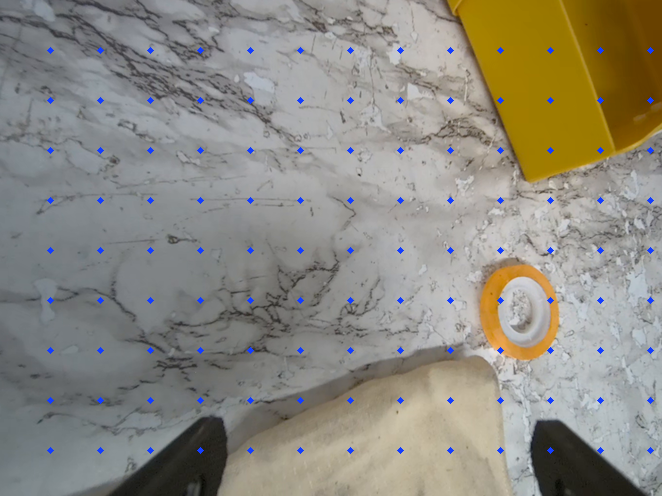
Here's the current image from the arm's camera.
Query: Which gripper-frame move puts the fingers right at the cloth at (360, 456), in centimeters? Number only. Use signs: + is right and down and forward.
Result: [-0.8, 6.6, 3.6]
